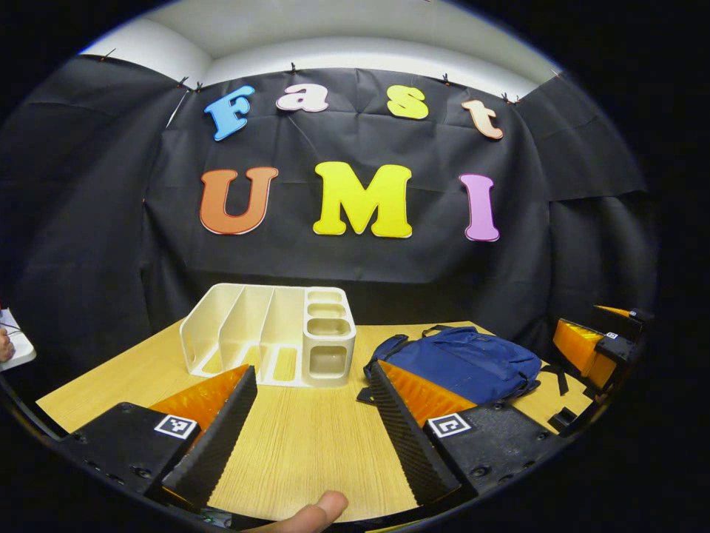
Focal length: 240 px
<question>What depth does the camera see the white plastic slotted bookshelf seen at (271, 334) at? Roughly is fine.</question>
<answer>around 54 centimeters</answer>
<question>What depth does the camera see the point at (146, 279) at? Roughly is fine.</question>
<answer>around 67 centimeters</answer>
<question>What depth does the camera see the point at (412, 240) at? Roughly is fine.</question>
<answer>around 81 centimeters</answer>
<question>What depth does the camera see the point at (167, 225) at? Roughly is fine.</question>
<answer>around 68 centimeters</answer>
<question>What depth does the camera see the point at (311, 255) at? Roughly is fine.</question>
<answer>around 78 centimeters</answer>
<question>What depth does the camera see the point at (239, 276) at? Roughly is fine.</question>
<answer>around 75 centimeters</answer>
